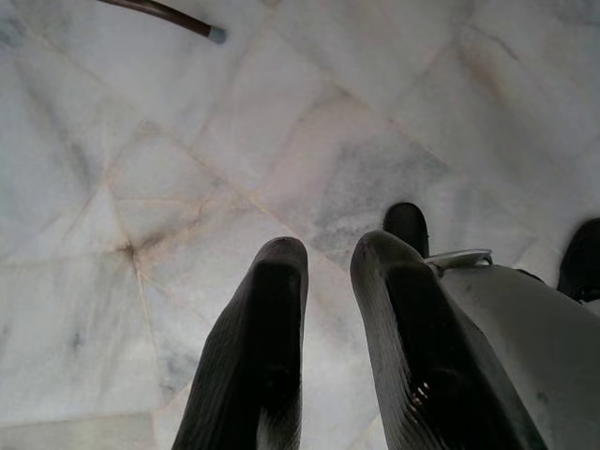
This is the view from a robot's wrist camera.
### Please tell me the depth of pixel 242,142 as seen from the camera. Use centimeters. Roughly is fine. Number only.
67

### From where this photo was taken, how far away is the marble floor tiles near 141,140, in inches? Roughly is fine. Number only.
28

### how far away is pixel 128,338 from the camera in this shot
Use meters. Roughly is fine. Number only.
0.72

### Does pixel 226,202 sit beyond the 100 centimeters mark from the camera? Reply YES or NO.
NO

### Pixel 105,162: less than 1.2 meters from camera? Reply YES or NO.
YES

